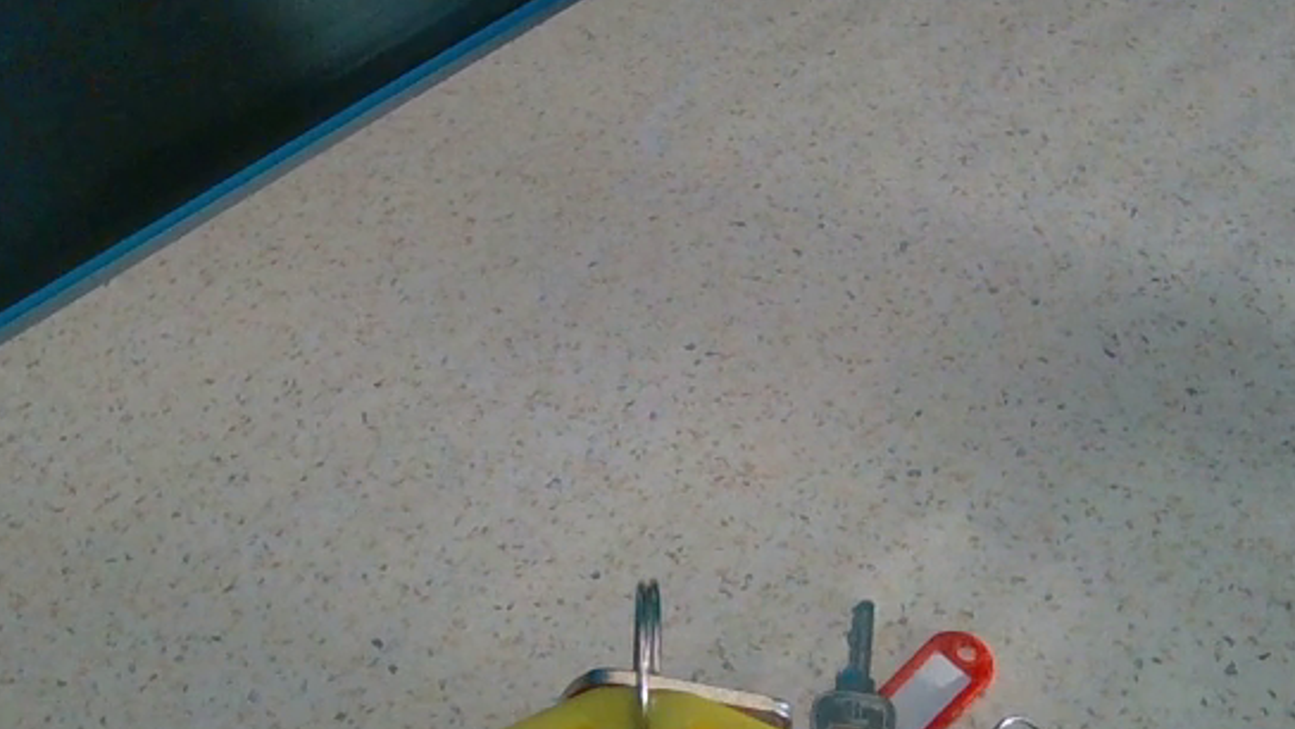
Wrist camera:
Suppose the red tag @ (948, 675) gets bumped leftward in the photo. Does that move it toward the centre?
Yes
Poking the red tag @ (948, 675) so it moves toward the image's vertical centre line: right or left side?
Right
